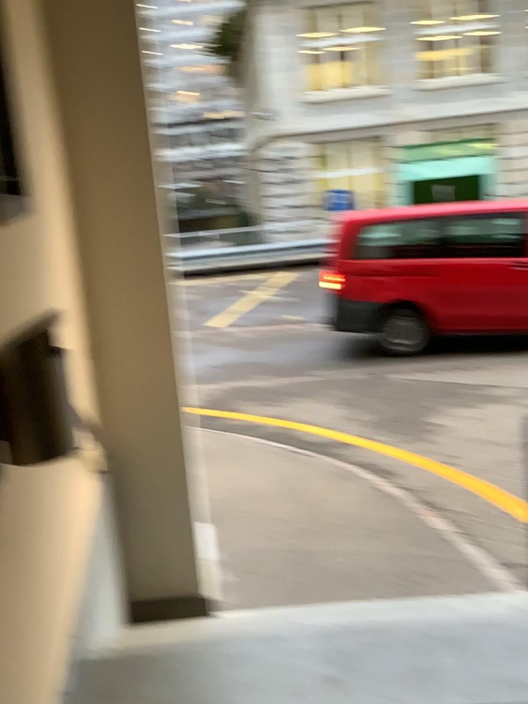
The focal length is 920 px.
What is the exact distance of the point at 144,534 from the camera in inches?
185

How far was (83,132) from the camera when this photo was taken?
4328 mm

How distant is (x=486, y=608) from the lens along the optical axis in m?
3.09

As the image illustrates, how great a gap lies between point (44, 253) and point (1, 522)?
1.90m

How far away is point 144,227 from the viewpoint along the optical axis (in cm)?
441

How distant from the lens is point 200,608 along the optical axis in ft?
15.8

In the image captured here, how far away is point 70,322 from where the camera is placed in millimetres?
4403

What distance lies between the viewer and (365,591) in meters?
4.70

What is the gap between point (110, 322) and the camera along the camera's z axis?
14.8 feet

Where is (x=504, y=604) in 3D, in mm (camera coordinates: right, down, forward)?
(792, 833, 3119)

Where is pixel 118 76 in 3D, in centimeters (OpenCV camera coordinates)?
(-68, -129, 426)

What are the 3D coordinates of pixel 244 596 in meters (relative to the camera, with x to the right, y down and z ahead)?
(-0.10, 1.26, 4.82)

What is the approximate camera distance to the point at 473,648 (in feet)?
9.00

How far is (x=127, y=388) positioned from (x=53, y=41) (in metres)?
1.69
